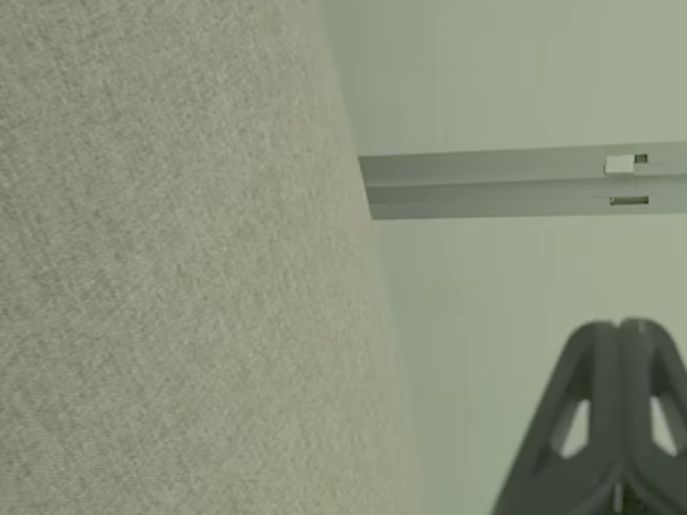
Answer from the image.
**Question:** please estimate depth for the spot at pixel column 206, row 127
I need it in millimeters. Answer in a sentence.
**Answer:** The camera sees the spot at pixel column 206, row 127 at a depth of 291 millimeters.

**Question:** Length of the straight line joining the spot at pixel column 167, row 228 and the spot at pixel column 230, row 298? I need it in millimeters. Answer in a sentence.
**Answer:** The distance of the spot at pixel column 167, row 228 from the spot at pixel column 230, row 298 is about 39 millimeters.

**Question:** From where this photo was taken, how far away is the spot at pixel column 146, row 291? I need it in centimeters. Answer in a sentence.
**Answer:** The z-distance from the camera to the spot at pixel column 146, row 291 is 25.9 centimeters.

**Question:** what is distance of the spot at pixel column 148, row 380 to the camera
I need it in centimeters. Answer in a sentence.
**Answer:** The spot at pixel column 148, row 380 is at a depth of 25.6 centimeters.

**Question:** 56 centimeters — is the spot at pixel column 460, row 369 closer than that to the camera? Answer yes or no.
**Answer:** No.

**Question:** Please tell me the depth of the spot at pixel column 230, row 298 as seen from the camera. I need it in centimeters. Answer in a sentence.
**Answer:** Measured from the camera, the spot at pixel column 230, row 298 is 29.9 centimeters away.

